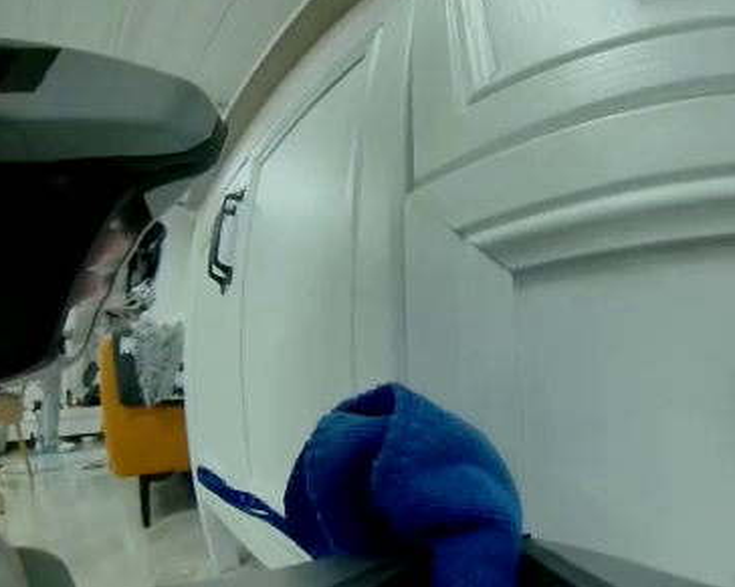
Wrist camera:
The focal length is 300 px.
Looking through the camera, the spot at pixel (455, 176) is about 0.123 meters away.
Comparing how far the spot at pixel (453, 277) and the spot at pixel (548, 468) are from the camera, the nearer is the spot at pixel (548, 468).
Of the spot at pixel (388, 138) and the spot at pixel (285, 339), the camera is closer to the spot at pixel (388, 138).
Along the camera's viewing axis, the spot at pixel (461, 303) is 0.107 meters out.
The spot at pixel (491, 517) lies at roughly 0.064 meters from the camera.
